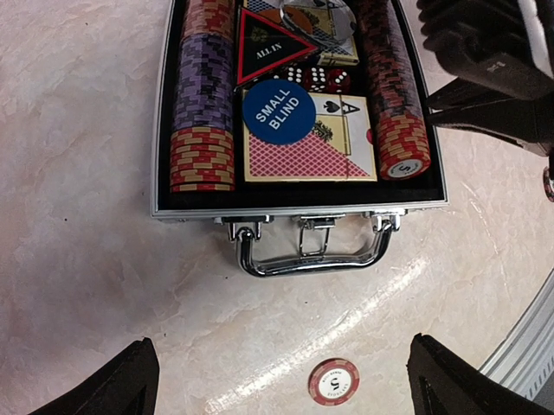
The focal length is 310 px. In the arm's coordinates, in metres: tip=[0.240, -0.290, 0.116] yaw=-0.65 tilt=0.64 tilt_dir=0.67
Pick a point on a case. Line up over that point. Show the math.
Case: pixel (316, 205)
Where the gripper would land: (251, 308)
Offset right in the picture ≈ 0.038 m
Offset up in the picture ≈ 0.066 m
Picture right, in the arm's axes = (cos(yaw), sin(yaw)) = (cos(-0.65), sin(-0.65)) = (0.796, -0.605)
Picture up, in the arm's axes = (-sin(yaw), cos(yaw)) = (0.605, 0.796)
Move = offset right * picture right + offset up * picture up = 0.038 * (0.796, -0.605) + 0.066 * (0.605, 0.796) = (0.070, 0.030) m
New position = tip + move = (0.240, -0.290) + (0.070, 0.030) = (0.310, -0.260) m
Length of the move = sqrt(0.070^2 + 0.030^2) = 0.076 m
Lined up already (within 0.02 m)? 0.076 >= 0.02, so no
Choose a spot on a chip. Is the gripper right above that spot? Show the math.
Chip: pixel (333, 384)
Where the gripper would land: (251, 308)
Offset right in the picture ≈ 0.059 m
Offset up in the picture ≈ -0.064 m
Picture right, in the arm's axes = (cos(yaw), sin(yaw)) = (cos(-0.65), sin(-0.65)) = (0.796, -0.605)
Picture up, in the arm's axes = (-sin(yaw), cos(yaw)) = (0.605, 0.796)
Move = offset right * picture right + offset up * picture up = 0.059 * (0.796, -0.605) + (-0.064) * (0.605, 0.796) = (0.008, -0.087) m
New position = tip + move = (0.240, -0.290) + (0.008, -0.087) = (0.248, -0.377) m
Length of the move = sqrt(0.008^2 + (-0.087)^2) = 0.087 m
Lined up (within 0.02 m)? 0.087 >= 0.02, so no
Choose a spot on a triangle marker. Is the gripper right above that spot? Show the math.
Triangle marker: pixel (268, 47)
Where the gripper would land: (251, 308)
Offset right in the picture ≈ 0.008 m
Offset up in the picture ≈ 0.173 m
Picture right, in the arm's axes = (cos(yaw), sin(yaw)) = (cos(-0.65), sin(-0.65)) = (0.796, -0.605)
Picture up, in the arm's axes = (-sin(yaw), cos(yaw)) = (0.605, 0.796)
Move = offset right * picture right + offset up * picture up = 0.008 * (0.796, -0.605) + 0.173 * (0.605, 0.796) = (0.111, 0.133) m
New position = tip + move = (0.240, -0.290) + (0.111, 0.133) = (0.351, -0.157) m
Length of the move = sqrt(0.111^2 + 0.133^2) = 0.173 m
Lined up (within 0.02 m)? 0.173 >= 0.02, so no
